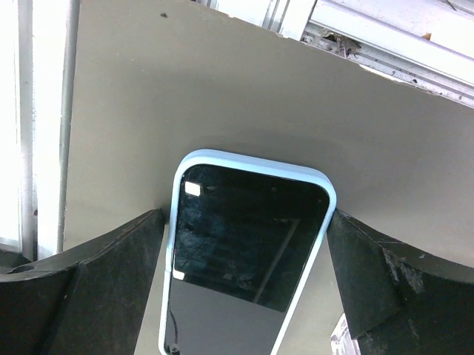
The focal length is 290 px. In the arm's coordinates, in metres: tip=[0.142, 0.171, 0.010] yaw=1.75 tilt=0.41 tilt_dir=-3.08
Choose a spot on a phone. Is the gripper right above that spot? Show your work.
Phone: at (250, 217)
Spot straight below the gripper: (242, 215)
Gap right in the image ≈ 0.003 m
Gap up in the image ≈ 0.005 m
Image right, in the arm's axes = (cos(yaw), sin(yaw)) = (cos(1.75), sin(1.75)) = (-0.178, 0.984)
Image up, in the arm's axes = (-sin(yaw), cos(yaw)) = (-0.984, -0.178)
Move = gap right × image right + gap up × image up = 0.003 × (-0.178, 0.984) + 0.005 × (-0.984, -0.178) = (-0.005, 0.002) m
Target = tip + move = (0.142, 0.171) + (-0.005, 0.002) = (0.137, 0.173) m
Distance to move = √((-0.005)² + 0.002²) = 0.005 m
Lined up (within 0.02 m)? 0.005 < 0.02, so yes
